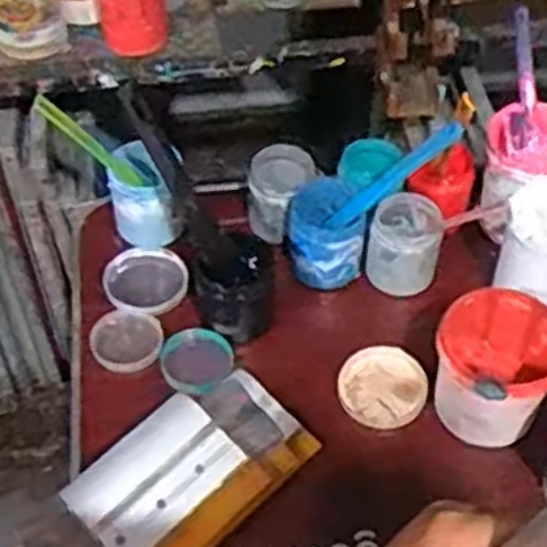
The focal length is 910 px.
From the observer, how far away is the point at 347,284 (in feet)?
3.610

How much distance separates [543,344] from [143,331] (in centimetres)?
44.1

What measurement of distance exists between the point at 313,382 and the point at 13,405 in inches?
31.33

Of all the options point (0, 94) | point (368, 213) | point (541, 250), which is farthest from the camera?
point (0, 94)

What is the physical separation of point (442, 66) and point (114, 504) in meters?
0.803

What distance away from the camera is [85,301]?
109.8 cm

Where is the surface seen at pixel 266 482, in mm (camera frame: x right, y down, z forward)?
(-7, 208, 909)

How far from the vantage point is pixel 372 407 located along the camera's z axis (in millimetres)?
1005

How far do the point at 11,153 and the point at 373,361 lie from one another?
61.2cm

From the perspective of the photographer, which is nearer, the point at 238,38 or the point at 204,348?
the point at 204,348

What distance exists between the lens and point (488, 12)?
4.617 ft

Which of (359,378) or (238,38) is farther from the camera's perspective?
(238,38)

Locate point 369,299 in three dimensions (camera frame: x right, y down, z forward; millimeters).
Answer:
(115, 31, 1094)

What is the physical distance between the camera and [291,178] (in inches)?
43.58

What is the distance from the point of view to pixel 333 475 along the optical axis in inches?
39.31

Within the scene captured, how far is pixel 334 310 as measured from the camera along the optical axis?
1.083 m

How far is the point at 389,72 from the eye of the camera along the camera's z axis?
4.248 feet

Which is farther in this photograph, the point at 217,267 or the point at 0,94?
the point at 0,94

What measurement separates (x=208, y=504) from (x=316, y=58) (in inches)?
28.47

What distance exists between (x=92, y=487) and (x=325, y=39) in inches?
30.65

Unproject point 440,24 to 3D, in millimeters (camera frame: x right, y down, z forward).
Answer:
(231, -345, 1266)

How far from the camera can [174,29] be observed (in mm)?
1251

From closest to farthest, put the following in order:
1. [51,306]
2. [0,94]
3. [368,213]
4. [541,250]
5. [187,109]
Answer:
[541,250], [368,213], [0,94], [51,306], [187,109]
